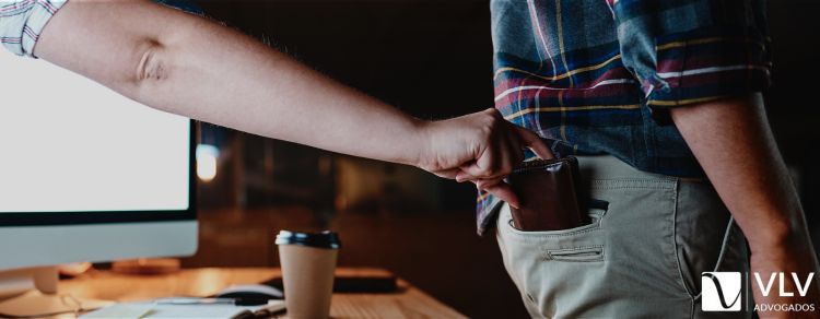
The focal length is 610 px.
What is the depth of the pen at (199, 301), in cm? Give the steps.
Edges: (154, 301), (235, 301)
Real span parallel to the image plane ~ 12.2 cm
Span in the image = 235 - 154 = 81 px
Depth = focal length * real span / span in the image = 610 * 12.2 / 81 = 91.9 cm
